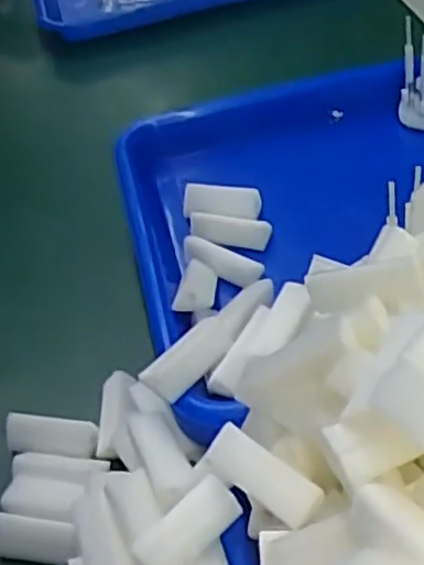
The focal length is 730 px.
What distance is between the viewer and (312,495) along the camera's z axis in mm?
266

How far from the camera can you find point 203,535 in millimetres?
300

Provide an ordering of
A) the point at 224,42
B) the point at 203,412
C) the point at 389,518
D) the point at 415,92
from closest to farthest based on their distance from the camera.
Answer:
1. the point at 389,518
2. the point at 203,412
3. the point at 415,92
4. the point at 224,42

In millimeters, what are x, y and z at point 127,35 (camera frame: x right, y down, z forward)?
(-80, -236, 701)

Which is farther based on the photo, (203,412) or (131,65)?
(131,65)

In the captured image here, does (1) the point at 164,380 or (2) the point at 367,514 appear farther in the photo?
(1) the point at 164,380

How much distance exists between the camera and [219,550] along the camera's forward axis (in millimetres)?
301

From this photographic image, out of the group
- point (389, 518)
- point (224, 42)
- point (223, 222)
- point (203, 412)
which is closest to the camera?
point (389, 518)

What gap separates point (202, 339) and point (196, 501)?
0.253 feet

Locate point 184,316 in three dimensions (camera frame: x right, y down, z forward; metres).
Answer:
(-0.014, 0.017, 0.374)

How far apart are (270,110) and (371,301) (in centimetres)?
26.0

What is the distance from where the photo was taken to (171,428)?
1.103 ft

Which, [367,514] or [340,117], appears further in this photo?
[340,117]

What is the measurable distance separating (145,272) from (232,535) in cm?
14.5

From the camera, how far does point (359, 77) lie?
1.637 ft

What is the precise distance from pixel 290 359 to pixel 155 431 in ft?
0.290

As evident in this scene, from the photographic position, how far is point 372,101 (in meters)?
0.501

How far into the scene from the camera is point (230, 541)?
0.995 ft

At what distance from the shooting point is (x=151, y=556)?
29.3 cm

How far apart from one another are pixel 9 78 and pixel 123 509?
1.786 feet

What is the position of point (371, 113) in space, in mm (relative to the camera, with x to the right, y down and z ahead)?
(112, -118, 505)

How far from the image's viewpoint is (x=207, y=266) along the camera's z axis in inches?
16.13

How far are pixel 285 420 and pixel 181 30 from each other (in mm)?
510
